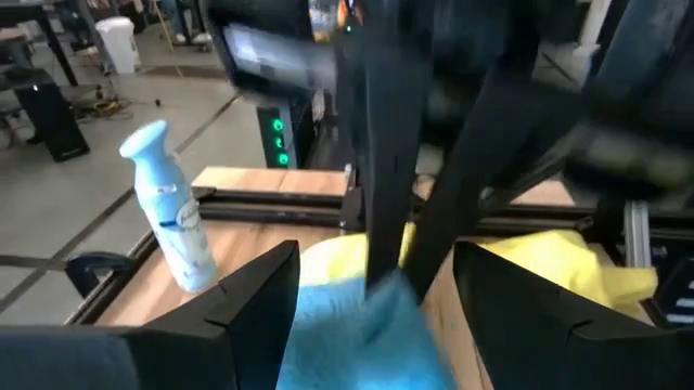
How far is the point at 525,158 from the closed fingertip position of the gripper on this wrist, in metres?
0.059

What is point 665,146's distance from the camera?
115mm

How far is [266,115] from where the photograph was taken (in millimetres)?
2140

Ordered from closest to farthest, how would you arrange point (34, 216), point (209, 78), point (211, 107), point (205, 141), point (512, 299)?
point (512, 299) → point (34, 216) → point (205, 141) → point (211, 107) → point (209, 78)

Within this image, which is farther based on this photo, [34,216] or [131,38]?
[131,38]

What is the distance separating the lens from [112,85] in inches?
164.96

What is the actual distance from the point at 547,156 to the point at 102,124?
410.3cm

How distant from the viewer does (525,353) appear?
0.236 ft

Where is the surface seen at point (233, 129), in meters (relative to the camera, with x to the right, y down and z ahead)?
(-1.029, -0.612, 3.115)

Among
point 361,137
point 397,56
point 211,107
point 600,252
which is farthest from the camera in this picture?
point 211,107

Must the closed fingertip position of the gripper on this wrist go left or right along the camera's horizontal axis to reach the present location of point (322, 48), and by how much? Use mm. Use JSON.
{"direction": "left", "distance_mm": 20}

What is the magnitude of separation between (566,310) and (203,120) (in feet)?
11.835

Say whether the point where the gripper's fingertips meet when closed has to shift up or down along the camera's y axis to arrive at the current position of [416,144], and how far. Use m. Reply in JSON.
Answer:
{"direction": "up", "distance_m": 0.035}

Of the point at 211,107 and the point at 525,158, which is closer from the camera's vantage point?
the point at 525,158

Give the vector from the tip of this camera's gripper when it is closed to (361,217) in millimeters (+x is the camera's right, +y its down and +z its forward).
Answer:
(10, 12, 477)

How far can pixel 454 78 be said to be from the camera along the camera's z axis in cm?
11.2

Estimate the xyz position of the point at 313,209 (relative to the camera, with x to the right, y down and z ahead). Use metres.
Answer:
(-0.065, 0.021, 0.644)

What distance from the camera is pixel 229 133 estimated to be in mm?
3052

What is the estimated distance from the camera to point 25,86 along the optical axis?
248.2cm

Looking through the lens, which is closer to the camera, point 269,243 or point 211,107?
point 269,243

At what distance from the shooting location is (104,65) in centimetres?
451.4

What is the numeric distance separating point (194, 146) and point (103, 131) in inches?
41.87

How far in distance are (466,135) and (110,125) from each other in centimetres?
401.7

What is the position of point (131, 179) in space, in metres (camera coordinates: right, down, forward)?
(-1.555, -0.136, 2.489)

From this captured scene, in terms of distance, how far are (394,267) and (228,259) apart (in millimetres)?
515

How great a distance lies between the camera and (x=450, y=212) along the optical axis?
100mm

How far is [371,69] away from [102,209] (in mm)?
2602
